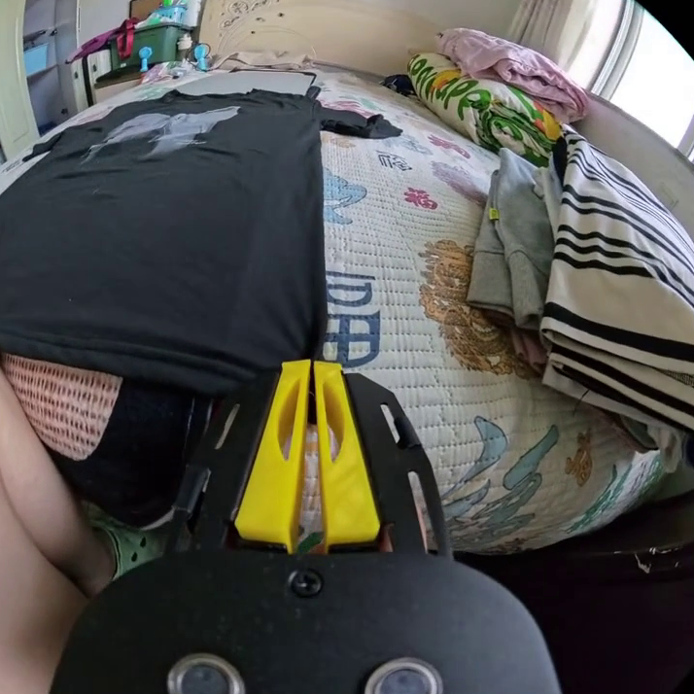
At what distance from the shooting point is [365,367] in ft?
0.746

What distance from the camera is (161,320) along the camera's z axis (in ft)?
0.561

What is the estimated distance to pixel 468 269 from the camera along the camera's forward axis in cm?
33.9

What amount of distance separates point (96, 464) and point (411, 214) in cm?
46.4

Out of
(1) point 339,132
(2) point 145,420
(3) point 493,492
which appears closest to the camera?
(2) point 145,420

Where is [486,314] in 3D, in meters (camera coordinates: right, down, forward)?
(0.164, -0.040, 0.304)

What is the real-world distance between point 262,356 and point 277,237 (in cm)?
13.3

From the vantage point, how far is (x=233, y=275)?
215 millimetres

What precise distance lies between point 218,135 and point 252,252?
32.5 centimetres

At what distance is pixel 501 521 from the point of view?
0.747 ft

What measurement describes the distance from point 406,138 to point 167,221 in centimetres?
69.2

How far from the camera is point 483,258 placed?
32.1cm

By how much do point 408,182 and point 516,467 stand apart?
45.8cm

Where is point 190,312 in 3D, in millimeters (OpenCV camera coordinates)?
(-116, -28, 183)

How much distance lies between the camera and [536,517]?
243mm

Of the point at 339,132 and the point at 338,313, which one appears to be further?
the point at 339,132

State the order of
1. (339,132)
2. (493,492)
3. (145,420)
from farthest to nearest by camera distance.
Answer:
(339,132), (493,492), (145,420)

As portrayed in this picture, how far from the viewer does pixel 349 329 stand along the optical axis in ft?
0.791

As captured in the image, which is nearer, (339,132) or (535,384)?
(535,384)

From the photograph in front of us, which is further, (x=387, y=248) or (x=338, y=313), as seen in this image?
(x=387, y=248)

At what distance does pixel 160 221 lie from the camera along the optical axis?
0.735 feet

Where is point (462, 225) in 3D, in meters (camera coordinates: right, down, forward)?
(0.188, -0.196, 0.405)

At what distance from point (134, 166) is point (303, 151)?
10.31 inches
